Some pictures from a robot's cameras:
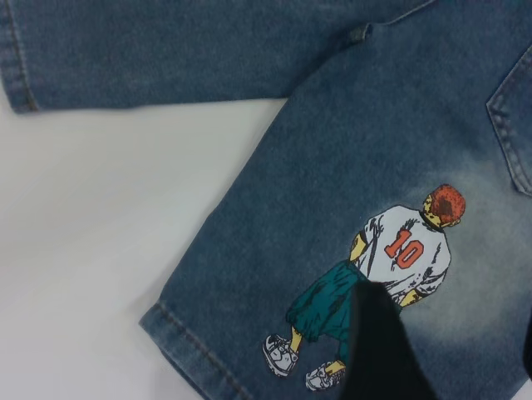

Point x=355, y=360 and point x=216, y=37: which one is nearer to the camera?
Point x=355, y=360.
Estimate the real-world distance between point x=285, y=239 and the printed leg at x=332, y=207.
roughly 3.8 centimetres
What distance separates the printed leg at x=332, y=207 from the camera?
Looks like 33.7 centimetres.
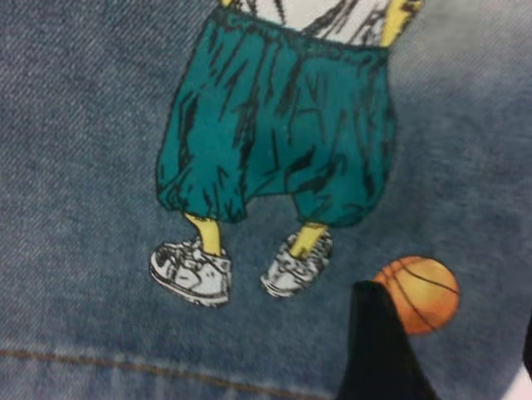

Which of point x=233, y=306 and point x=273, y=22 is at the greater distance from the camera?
Point x=233, y=306 is the more distant one.
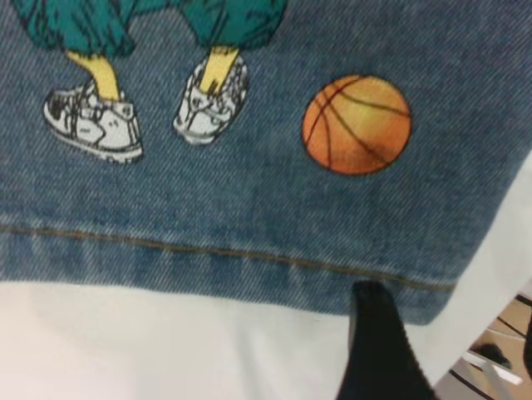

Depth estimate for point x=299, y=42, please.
Somewhere near 12.6 centimetres.
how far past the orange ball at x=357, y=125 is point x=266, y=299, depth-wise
It's 2.3 centimetres deeper.
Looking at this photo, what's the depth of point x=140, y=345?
Maybe 18.0 centimetres.
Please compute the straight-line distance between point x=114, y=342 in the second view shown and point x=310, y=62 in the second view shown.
Roughly 10.2 centimetres in a straight line.
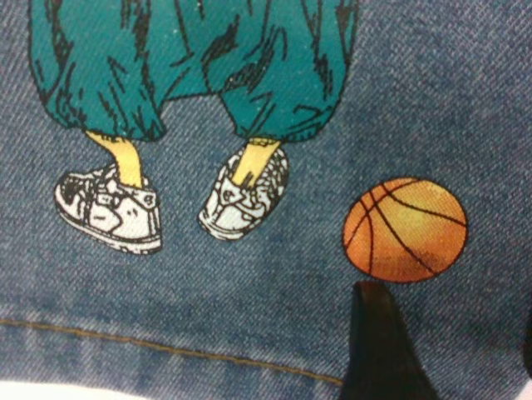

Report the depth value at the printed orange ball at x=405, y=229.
Approximately 11.9 centimetres.
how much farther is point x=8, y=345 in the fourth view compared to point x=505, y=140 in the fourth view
The gap is 2.1 centimetres.
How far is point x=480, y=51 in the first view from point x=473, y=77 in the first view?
About 1.9 centimetres, straight-line.
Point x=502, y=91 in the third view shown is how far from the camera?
Around 13.2 centimetres.
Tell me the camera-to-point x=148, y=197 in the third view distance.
Close to 14.6 centimetres.
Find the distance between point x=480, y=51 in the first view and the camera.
Somewhere near 35.6 centimetres.
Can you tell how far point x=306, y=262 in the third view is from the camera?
Its depth is about 15.2 centimetres.
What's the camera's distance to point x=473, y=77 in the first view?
Looks like 35.5 centimetres.
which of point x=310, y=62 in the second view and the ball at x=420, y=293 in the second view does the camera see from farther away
That would be the ball at x=420, y=293 in the second view.
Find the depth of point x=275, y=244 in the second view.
About 15.3 centimetres.
